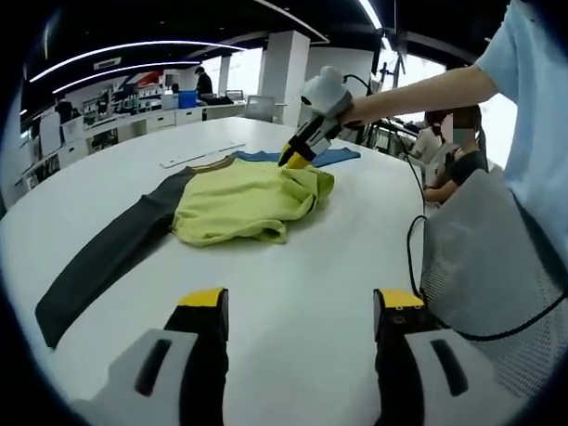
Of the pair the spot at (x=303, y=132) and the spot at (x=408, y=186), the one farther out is the spot at (x=408, y=186).
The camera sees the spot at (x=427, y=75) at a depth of 276 cm.
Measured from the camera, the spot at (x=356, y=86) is 390 cm away.
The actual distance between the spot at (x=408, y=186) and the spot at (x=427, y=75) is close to 487 cm.
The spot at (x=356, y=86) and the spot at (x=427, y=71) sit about 193 cm from each other.
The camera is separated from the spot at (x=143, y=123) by 169 cm.
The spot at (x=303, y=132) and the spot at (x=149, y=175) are 37 cm apart.
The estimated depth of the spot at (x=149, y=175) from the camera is 39 cm.
